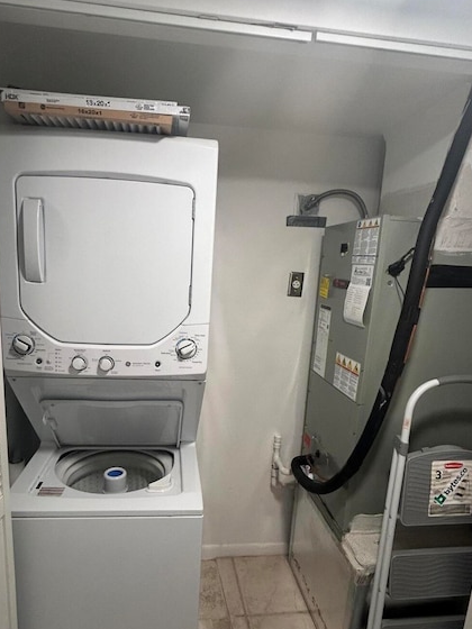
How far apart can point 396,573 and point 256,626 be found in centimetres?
81

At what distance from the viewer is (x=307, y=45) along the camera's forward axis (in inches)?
48.8

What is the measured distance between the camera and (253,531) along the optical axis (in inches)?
89.2

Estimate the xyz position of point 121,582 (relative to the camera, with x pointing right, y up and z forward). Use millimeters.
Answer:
(-375, -877, 1224)

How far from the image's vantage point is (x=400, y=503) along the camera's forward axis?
4.63 ft

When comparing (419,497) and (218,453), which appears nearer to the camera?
(419,497)

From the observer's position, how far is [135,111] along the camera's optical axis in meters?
1.23

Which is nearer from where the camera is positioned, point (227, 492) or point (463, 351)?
point (463, 351)

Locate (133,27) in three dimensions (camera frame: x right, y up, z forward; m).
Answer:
(-0.29, 0.79, 1.16)

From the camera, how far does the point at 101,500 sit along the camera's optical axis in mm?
1224

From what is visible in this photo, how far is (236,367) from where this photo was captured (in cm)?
213

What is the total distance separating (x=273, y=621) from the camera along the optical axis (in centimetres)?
184

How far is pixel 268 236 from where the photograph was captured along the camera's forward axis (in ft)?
6.77

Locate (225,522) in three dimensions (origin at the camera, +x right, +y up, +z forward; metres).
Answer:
(-0.07, -1.20, 2.23)

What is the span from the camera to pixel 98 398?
1.45 m

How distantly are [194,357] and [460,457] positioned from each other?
0.99m

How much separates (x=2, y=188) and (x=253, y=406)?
1530 millimetres

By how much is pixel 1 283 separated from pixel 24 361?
0.86ft

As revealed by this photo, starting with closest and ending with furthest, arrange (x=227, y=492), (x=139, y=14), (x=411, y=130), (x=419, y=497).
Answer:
(x=139, y=14) → (x=419, y=497) → (x=411, y=130) → (x=227, y=492)

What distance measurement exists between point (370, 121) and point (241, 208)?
0.68m

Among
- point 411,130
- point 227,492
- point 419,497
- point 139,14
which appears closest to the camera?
point 139,14

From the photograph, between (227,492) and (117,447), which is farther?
(227,492)

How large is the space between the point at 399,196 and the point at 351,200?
0.26m
